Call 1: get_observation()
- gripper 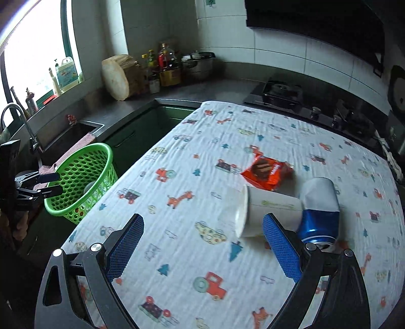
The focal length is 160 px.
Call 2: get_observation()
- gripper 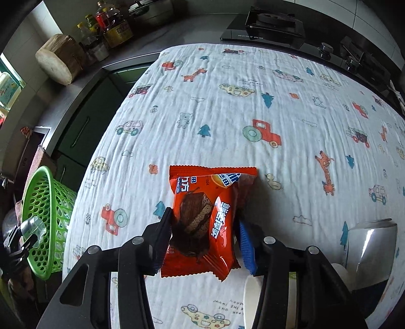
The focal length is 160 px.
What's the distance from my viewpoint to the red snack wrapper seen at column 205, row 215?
~3.9 inches.
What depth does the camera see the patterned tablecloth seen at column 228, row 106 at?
~7.4 inches.
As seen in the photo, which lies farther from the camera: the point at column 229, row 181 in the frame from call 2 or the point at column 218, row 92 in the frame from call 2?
The point at column 218, row 92 in the frame from call 2.
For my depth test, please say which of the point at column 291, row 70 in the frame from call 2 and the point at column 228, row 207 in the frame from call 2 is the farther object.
The point at column 291, row 70 in the frame from call 2.
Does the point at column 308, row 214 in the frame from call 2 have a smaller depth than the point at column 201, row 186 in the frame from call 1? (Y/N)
Y.
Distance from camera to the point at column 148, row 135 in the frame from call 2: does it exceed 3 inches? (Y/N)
Y.
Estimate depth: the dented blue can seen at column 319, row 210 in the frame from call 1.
~6.6 inches.
